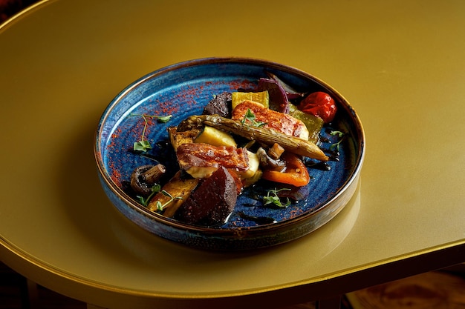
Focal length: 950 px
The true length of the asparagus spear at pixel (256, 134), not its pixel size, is 0.134 m.
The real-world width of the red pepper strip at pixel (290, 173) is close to 0.028 m.
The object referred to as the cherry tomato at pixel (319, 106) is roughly 0.033 m long.
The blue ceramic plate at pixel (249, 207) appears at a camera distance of 0.819 m.
